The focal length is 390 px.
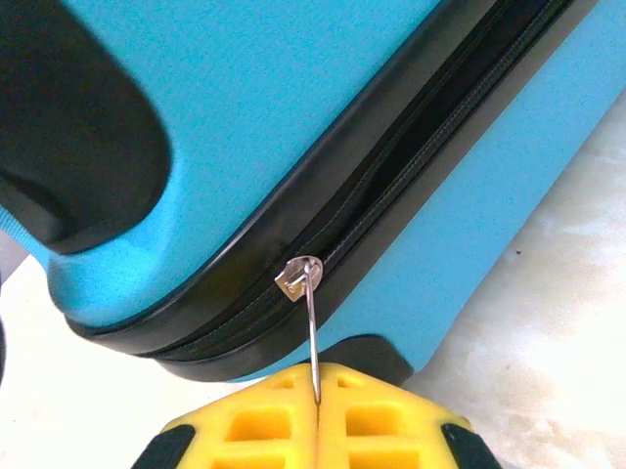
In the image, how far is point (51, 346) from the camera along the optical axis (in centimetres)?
39.1

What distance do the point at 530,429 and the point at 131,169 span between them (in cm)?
17.4

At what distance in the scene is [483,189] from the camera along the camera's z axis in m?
0.134

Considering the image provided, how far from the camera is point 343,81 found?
0.272ft

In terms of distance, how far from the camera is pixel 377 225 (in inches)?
3.80

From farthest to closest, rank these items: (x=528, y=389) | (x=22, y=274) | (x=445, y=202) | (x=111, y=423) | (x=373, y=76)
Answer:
(x=22, y=274)
(x=111, y=423)
(x=528, y=389)
(x=445, y=202)
(x=373, y=76)

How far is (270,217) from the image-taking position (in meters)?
0.085

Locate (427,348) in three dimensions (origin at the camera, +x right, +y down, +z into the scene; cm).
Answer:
(4.7, 4.5, 15.8)

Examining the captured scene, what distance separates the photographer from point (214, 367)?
0.098 meters

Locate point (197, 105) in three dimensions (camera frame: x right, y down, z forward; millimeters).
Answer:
(-21, -25, 71)

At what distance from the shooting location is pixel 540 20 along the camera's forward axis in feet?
0.357

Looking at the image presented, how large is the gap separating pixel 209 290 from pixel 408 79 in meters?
0.066

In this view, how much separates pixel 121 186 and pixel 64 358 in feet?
1.236

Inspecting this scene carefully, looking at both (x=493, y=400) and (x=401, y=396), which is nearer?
(x=401, y=396)

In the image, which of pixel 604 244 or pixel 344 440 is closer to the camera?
pixel 344 440

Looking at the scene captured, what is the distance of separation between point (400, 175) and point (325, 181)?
2.1 centimetres

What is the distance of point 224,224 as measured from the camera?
83 millimetres
